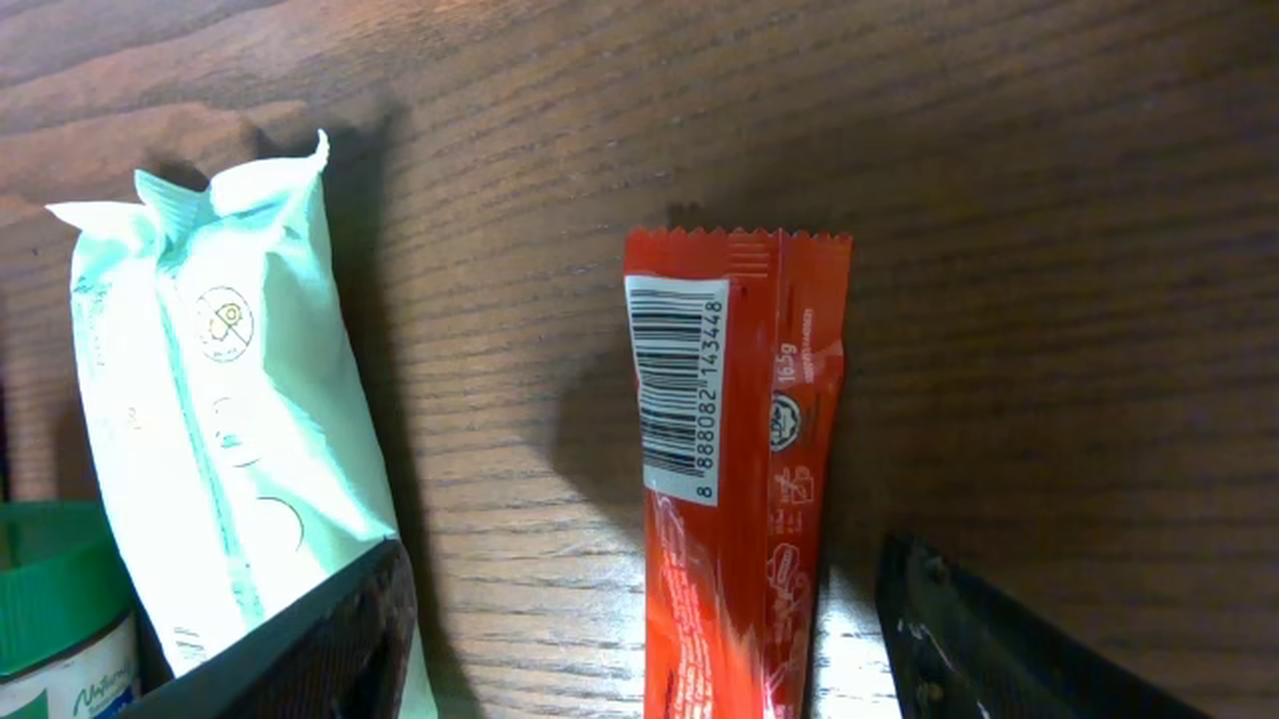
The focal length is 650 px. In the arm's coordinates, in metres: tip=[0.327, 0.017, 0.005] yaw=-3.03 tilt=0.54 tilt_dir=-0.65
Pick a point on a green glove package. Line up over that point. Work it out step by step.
Green glove package: at (236, 456)
Where the gripper would land: (652, 574)
Error right in the image ≈ -0.072 m
Error up in the image ≈ 0.016 m
Image right, in the arm's axes = (cos(yaw), sin(yaw)) = (cos(-3.03), sin(-3.03)) = (-0.994, -0.111)
Image up, in the arm's axes = (-sin(yaw), cos(yaw)) = (0.111, -0.994)
Move = error right * image right + error up * image up = -0.072 * (-0.994, -0.111) + 0.016 * (0.111, -0.994) = (0.073, -0.008) m
New position = tip + move = (0.327, 0.017) + (0.073, -0.008) = (0.400, 0.009) m
Length of the move = sqrt(0.073^2 + (-0.008)^2) = 0.073 m
Lined up to begin with (within 0.02 m)? 0.073 >= 0.02, so no
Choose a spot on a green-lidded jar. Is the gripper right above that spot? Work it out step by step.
Green-lidded jar: at (68, 632)
Where the gripper would land: (652, 574)
Error right in the image ≈ -0.139 m
Error up in the image ≈ -0.032 m
Image right, in the arm's axes = (cos(yaw), sin(yaw)) = (cos(-3.03), sin(-3.03)) = (-0.994, -0.111)
Image up, in the arm's axes = (-sin(yaw), cos(yaw)) = (0.111, -0.994)
Move = error right * image right + error up * image up = -0.139 * (-0.994, -0.111) + (-0.032) * (0.111, -0.994) = (0.135, 0.047) m
New position = tip + move = (0.327, 0.017) + (0.135, 0.047) = (0.462, 0.064) m
Length of the move = sqrt(0.135^2 + 0.047^2) = 0.143 m
Lined up (within 0.02 m)? 0.143 >= 0.02, so no
